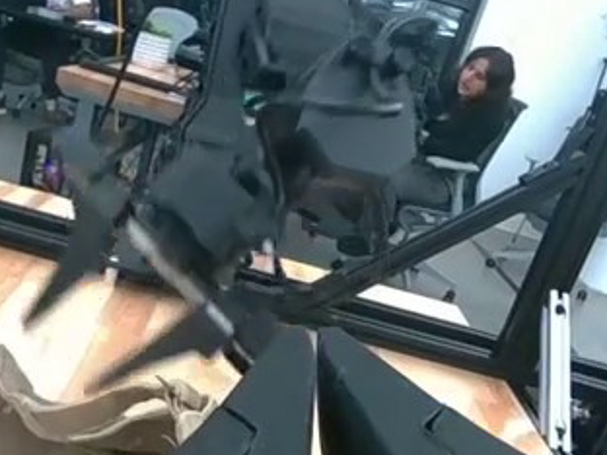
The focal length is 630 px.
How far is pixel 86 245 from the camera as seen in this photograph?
353mm

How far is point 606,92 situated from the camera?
1.928 ft

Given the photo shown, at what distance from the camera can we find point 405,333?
2.154 feet

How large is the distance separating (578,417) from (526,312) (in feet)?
0.435

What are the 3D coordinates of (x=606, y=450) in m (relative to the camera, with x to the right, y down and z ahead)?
(0.319, 0.236, 0.678)

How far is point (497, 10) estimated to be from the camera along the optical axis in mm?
3880

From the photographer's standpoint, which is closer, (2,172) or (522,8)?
(2,172)

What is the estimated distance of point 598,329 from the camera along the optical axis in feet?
11.103

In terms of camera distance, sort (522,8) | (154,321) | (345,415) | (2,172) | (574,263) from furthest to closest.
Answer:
(522,8)
(2,172)
(574,263)
(154,321)
(345,415)

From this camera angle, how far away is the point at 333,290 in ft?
2.083

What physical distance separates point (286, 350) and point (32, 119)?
166.68 inches

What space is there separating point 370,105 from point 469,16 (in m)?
3.994

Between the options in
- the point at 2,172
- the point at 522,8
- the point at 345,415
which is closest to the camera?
the point at 345,415

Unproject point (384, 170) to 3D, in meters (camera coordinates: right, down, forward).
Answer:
(0.040, -0.028, 0.320)

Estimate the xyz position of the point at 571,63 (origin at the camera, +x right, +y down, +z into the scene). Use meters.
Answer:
(1.583, -0.974, 3.887)

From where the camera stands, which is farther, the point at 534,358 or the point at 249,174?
the point at 534,358

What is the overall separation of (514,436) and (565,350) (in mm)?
105

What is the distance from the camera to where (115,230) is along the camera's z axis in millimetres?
346

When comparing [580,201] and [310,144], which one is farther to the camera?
[580,201]

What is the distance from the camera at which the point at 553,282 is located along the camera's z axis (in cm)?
62.9

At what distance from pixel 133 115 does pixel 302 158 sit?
1.558m

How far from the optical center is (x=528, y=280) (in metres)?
0.644

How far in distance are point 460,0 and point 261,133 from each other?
13.207 ft
